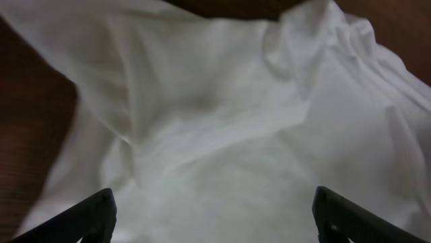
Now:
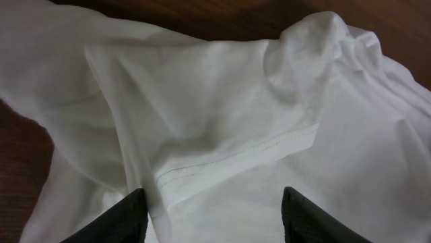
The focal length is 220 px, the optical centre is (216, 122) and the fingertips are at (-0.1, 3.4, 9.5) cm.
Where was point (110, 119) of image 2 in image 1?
[124, 79]
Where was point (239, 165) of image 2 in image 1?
[234, 133]
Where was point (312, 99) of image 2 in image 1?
[305, 78]
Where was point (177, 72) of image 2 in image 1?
[183, 43]
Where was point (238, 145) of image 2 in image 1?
[235, 114]
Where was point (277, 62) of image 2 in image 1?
[275, 41]
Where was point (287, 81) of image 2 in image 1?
[283, 59]
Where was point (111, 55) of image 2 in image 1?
[128, 25]
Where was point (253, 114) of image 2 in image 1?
[250, 86]
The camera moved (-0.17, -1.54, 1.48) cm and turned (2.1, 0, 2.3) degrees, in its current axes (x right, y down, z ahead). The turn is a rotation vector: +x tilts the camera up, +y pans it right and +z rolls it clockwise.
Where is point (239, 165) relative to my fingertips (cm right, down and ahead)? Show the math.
Same point in image 1: (234, 133)
Lens distortion: small
Corrected for the turn = (234, 133) rotated by (-2.1, 0, -2.3) degrees = (235, 140)
Parallax in y = 140 - 165 = -25 px
Pixels from centre = 140 - 122 = 18 px
Depth = (focal length · move down - pixels from centre · move ahead) / parallax = (220 · (-1.54) - 18 · 1.48) / (-25) = (-338.8 - 26.64) / (-25) = -365.44 / (-25) = 14.6 cm
Right of the camera = (x - centre x) · depth / focal length = (239 - 216) · 14.6 / 220 = 1.5 cm
Down from the camera = (y - centre y) · depth / focal length = (165 - 122) · 14.6 / 220 = 2.9 cm
From the fingertips = (right, down, depth) - fingertips = (1.5, 2.9, 14.6) - (-0.1, 3.4, 9.5) = (1.6, -0.5, 5.1) cm
Between the fingers? no
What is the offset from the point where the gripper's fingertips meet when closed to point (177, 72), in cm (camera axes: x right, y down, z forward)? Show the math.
Same point in image 1: (183, 43)
Lens distortion: small
Corrected for the turn = (183, 43) rotated by (-2.1, 0, -2.3) degrees = (180, 53)
Parallax in y = 53 - 72 = -19 px
Pixels from centre = 53 - 122 = -69 px
Depth = (focal length · move down - pixels from centre · move ahead) / parallax = (220 · (-1.54) - (-69) · 1.48) / (-19) = (-338.8 - (-102.12)) / (-19) = -236.68 / (-19) = 12.5 cm
Right of the camera = (x - centre x) · depth / focal length = (177 - 216) · 12.5 / 220 = -2.2 cm
Down from the camera = (y - centre y) · depth / focal length = (72 - 122) · 12.5 / 220 = -2.8 cm
From the fingertips = (right, down, depth) - fingertips = (-2.2, -2.8, 12.5) - (-0.1, 3.4, 9.5) = (-2.1, -6.2, 3.0) cm
Between the fingers? no
